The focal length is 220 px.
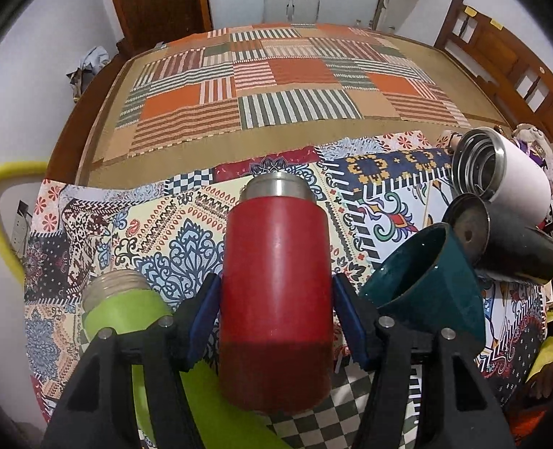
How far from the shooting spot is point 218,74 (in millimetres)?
538

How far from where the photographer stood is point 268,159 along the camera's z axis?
412mm

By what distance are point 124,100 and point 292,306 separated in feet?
2.623

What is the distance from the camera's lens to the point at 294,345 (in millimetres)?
83

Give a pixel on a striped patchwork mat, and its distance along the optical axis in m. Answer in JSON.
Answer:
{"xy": [278, 79], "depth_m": 0.523}

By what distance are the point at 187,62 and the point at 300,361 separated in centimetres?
87.1

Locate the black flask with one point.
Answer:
(510,242)

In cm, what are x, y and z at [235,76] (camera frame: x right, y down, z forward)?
(-11.8, -42.4, 53.1)

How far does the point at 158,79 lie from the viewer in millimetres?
553

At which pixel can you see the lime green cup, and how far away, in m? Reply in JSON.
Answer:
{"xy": [133, 321], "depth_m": 0.088}

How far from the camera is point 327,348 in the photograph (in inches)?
3.60

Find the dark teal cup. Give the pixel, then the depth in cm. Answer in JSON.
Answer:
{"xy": [426, 281], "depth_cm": 8.0}

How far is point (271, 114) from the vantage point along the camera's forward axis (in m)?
0.462

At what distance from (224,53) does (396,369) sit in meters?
0.879

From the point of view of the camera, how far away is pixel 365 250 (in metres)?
0.158

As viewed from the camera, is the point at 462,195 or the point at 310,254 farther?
the point at 462,195

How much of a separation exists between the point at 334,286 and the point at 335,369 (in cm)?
7.2

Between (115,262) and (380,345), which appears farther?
(115,262)

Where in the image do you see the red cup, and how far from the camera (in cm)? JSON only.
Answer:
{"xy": [276, 296], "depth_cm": 9.0}

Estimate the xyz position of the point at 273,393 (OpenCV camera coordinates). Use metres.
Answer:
(-0.001, 0.071, 0.074)

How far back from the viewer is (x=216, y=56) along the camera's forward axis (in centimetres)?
59.3

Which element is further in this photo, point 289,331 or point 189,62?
point 189,62
